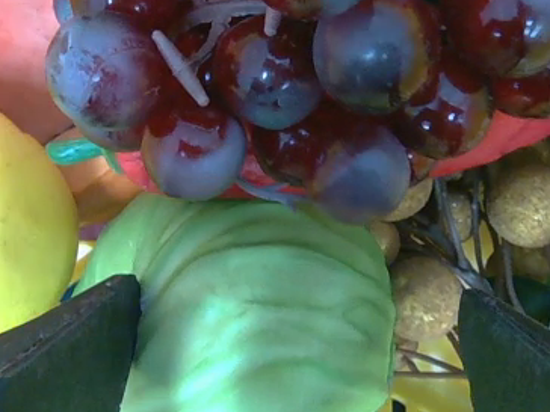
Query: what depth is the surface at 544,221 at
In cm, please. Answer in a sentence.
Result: The camera sees the surface at 544,221 at a depth of 17.7 centimetres.
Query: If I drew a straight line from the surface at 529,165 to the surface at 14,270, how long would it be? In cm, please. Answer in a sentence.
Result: The segment joining the surface at 529,165 and the surface at 14,270 has a length of 15.0 centimetres.
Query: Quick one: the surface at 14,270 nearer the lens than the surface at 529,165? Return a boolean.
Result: true
